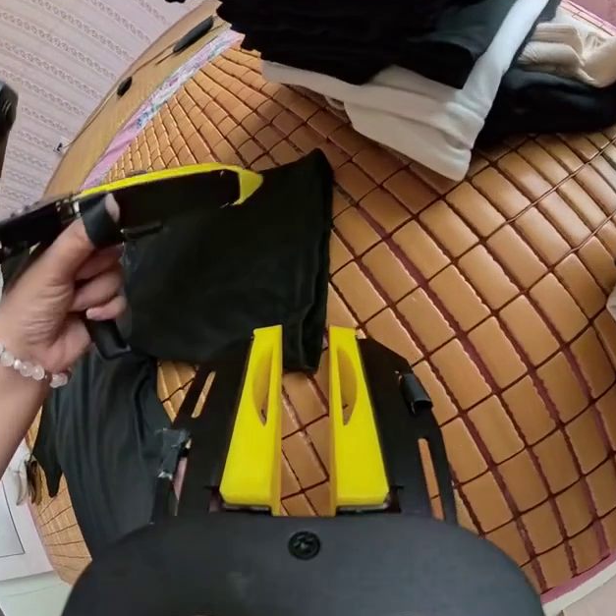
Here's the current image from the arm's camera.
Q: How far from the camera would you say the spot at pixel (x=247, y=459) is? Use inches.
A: 2.5 inches
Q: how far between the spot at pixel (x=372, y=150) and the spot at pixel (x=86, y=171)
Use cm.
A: 77.5 centimeters
